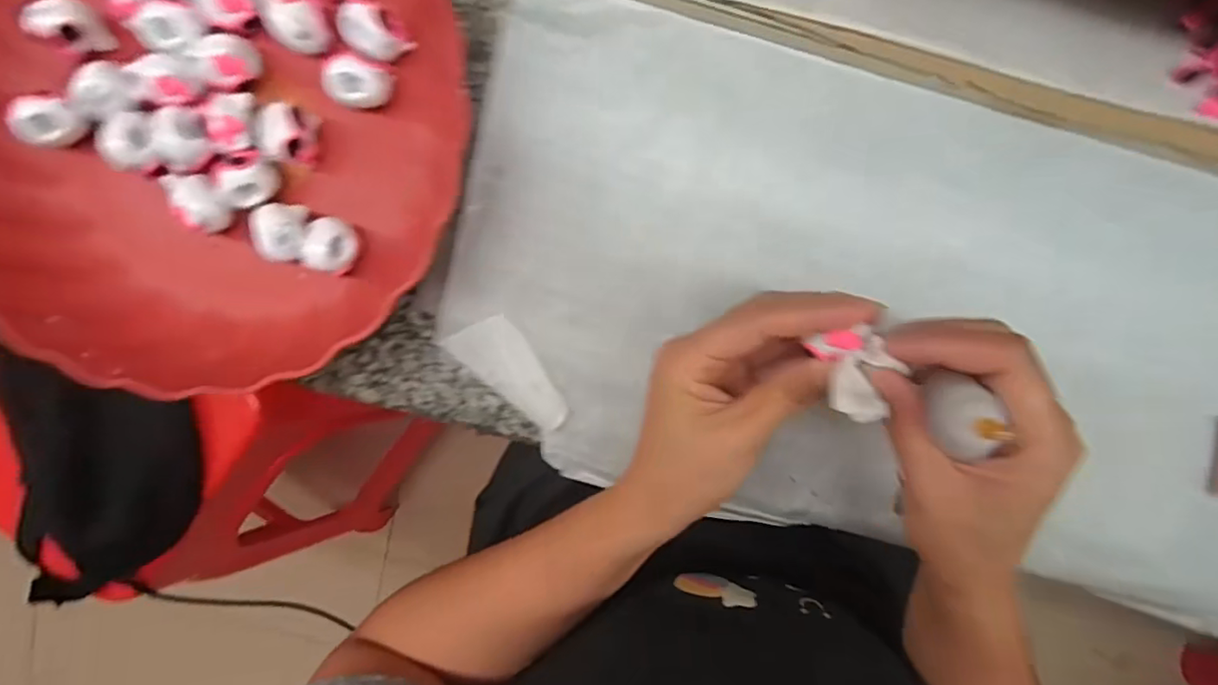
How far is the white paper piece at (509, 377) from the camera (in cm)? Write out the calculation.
Edges: (454, 332), (561, 426)
True size ≈ 7.0 cm
Size in the image = √((561 − 454)² + (426 − 332)²) = 142 px
Focal length ≈ 590 px
Depth = focal length × true size ÷ size in the image = 590 × 7.0 ÷ 142 = 29.1 cm
